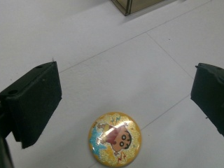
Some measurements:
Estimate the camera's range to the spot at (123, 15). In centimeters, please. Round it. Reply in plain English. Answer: I'd estimate 21 centimeters.
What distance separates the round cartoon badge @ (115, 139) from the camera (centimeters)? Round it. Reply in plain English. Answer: Approximately 13 centimeters.
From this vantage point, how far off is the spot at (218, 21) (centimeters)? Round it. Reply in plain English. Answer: Roughly 21 centimeters.
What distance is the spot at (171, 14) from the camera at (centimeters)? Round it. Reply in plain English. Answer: I'd say 21 centimeters.
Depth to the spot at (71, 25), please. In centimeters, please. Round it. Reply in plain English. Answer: Maybe 20 centimeters.
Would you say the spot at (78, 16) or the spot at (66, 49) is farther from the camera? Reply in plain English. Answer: It's the spot at (78, 16).
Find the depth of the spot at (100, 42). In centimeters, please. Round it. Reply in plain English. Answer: I'd say 18 centimeters.
